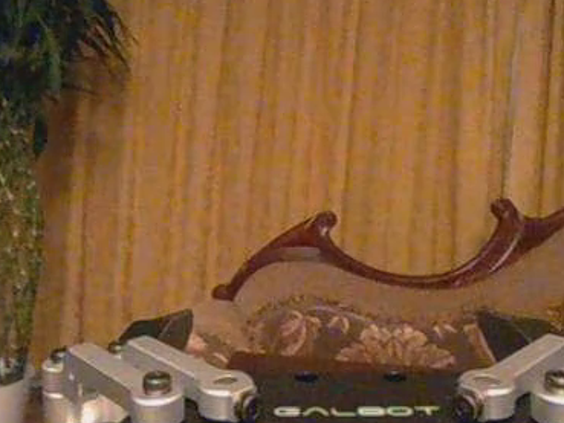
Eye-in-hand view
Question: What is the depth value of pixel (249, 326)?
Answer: 1.692 metres.

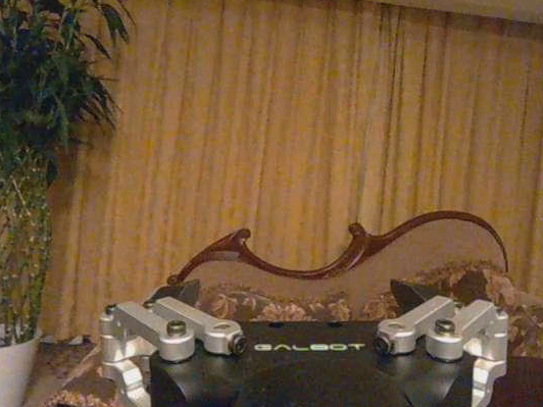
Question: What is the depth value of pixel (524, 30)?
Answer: 2.588 metres.

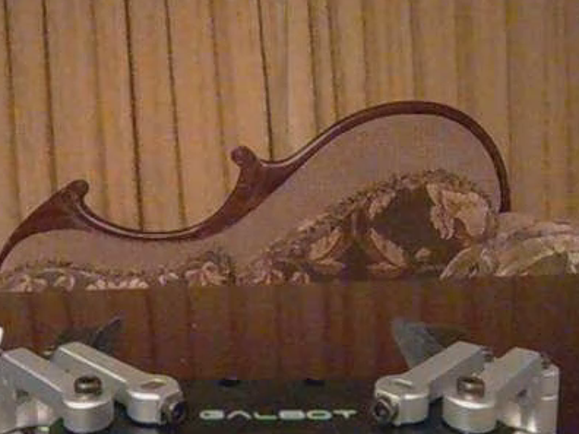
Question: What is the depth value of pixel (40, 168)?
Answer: 2.370 metres.

